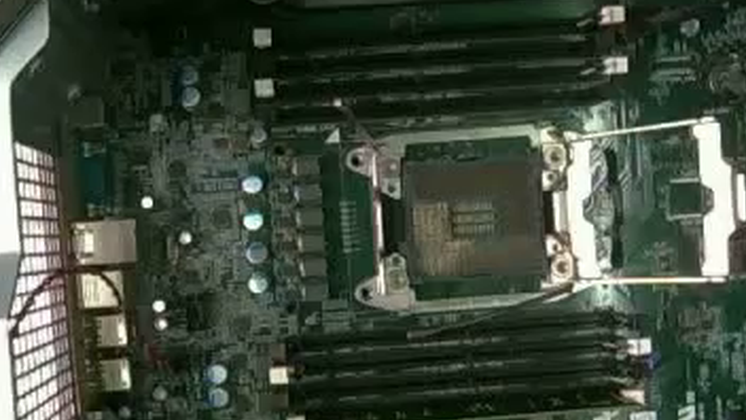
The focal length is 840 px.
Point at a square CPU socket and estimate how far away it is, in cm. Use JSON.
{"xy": [471, 211], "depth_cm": 35.3}
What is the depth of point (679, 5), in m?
0.352
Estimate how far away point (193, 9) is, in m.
0.338
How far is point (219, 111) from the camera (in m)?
0.351
